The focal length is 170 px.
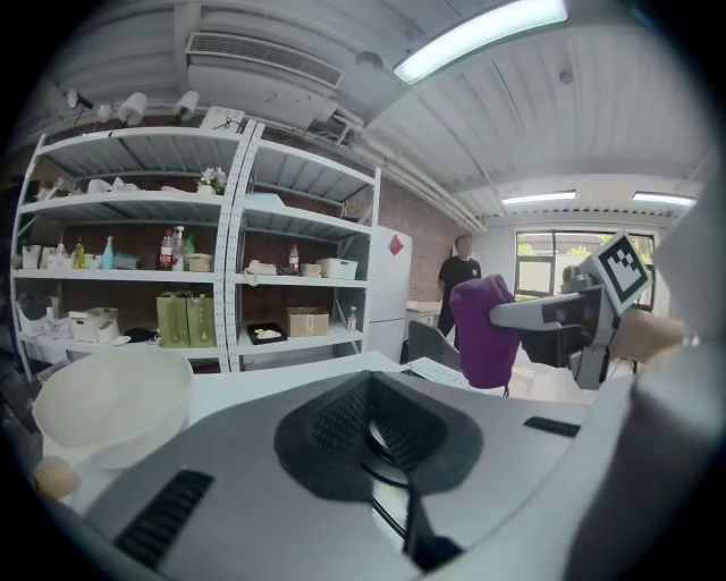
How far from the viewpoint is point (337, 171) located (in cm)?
116.3

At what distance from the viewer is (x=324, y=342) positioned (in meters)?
1.178

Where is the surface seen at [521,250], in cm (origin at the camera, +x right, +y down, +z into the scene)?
(385.6, -100.1, 335.2)

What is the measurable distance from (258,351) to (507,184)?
3.720m

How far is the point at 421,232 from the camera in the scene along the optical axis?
2782 mm

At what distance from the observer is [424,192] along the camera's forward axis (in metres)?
2.432

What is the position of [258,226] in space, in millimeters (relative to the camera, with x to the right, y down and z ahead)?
(-923, -547, 1274)

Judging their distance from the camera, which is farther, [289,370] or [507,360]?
[289,370]

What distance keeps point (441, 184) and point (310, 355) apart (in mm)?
3498

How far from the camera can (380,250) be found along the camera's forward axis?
1.474 m

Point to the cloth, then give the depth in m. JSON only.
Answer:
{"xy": [484, 330], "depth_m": 0.181}

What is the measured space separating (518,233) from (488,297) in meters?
5.110

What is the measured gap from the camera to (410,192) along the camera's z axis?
8.360 feet

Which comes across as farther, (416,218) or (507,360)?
(416,218)

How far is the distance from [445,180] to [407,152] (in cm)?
102.6

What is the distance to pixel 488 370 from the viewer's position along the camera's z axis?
0.175 meters

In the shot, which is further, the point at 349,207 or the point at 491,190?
the point at 491,190

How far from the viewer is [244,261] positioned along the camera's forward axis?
1.320 meters
